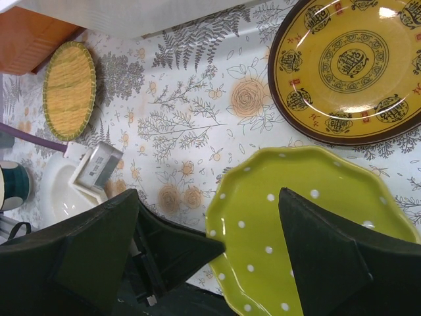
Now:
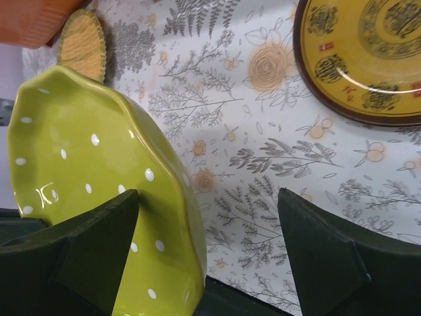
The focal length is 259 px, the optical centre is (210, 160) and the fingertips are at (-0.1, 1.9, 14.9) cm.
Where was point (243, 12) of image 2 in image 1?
[225, 51]
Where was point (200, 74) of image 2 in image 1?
[188, 102]
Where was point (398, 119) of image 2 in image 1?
[353, 140]
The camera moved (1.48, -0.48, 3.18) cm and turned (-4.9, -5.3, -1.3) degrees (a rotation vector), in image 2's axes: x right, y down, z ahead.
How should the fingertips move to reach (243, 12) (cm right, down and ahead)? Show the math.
In image 1: (225, 51)
Lens distortion: small, but the shift is too small to rely on once the turn is undone
Depth ~ 25.8 cm
Right of the camera ~ 3.3 cm
Down from the camera ~ -14.9 cm
Offset = (right, down, depth) - fingertips = (3.3, -14.9, 25.8) - (-0.1, 1.9, 14.9) = (3.4, -16.8, 10.9) cm
Would the fingertips close on that exact spot? no
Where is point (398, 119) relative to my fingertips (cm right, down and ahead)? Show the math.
In image 1: (353, 140)
Lens distortion: small
With the camera's turn undone = (353, 140) rotated by (4.9, 5.3, 1.3) degrees = (388, 119)
Shift in x = 388 - 398 = -10 px
Pixels from centre = 388 - 210 = 178 px
Depth = (focal length * move right - pixels from centre * move ahead) / shift = (259 * 1.48 - 178 * 3.18) / (-10) = (383.32 - 566.04) / (-10) = -182.72 / (-10) = 18.3 cm
Right of the camera ~ 13.4 cm
Down from the camera ~ -3.0 cm
Offset = (right, down, depth) - fingertips = (13.4, -3.0, 18.3) - (-0.1, 1.9, 14.9) = (13.5, -4.9, 3.4) cm
Would the fingertips close on that exact spot? no
